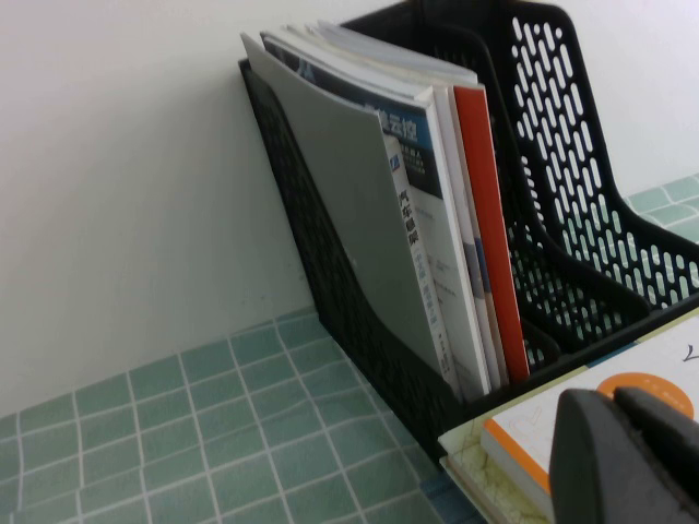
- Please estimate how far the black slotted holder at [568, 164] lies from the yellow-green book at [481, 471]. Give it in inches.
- Around 13.7 inches.
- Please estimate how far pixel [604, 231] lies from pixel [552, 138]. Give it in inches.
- Around 3.9 inches.
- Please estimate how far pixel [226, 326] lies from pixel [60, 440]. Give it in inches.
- Around 6.9 inches.
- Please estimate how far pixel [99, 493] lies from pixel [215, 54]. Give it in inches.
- Around 14.2 inches.
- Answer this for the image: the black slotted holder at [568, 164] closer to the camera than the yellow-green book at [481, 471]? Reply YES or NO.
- NO
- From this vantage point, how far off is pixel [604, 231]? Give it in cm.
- Maybe 60.9 centimetres.
